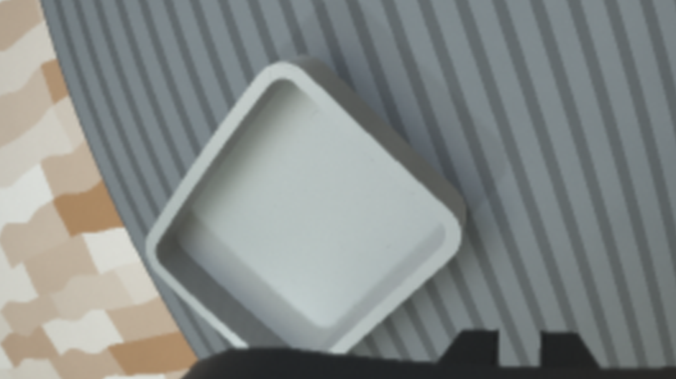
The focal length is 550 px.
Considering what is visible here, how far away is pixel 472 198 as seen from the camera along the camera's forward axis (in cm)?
19.5

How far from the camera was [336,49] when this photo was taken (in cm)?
19.2

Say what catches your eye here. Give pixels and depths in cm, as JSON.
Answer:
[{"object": "tray", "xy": [303, 216], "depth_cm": 21.6}]

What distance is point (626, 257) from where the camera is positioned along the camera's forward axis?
0.605 feet

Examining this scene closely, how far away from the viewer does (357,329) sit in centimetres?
20.6

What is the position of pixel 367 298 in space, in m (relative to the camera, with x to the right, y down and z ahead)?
(0.011, 0.043, 0.220)

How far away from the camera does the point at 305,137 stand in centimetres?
20.4

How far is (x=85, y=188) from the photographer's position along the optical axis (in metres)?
0.254

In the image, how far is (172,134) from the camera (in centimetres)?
22.6

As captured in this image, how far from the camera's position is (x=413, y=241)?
0.205 metres

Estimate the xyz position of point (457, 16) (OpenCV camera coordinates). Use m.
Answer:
(0.038, -0.058, 0.175)
